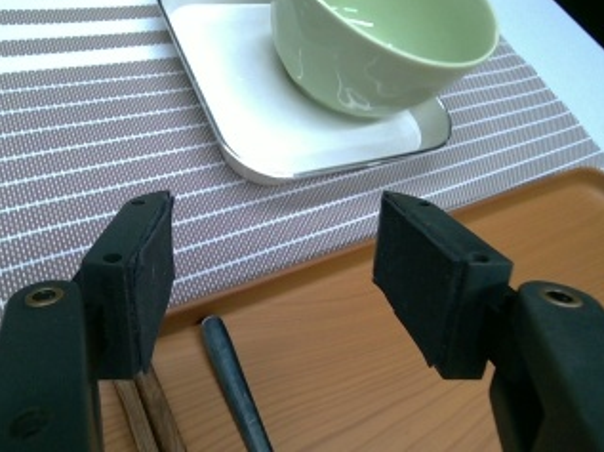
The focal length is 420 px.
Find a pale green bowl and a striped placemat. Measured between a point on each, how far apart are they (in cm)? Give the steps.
Pale green bowl: at (374, 50), depth ≈ 17.8 cm
Striped placemat: at (23, 117), depth ≈ 18.3 cm
Difference in the image plane ≈ 15.7 cm
Depth difference = 18.3 - 17.8 = 0.5 cm
Straight-line distance = sqrt(difference in the image plane^2 + depth difference^2) = sqrt(15.7^2 + 0.5^2) = 15.7 cm
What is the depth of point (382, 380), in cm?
17.0
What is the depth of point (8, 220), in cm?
16.0
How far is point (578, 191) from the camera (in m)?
0.273
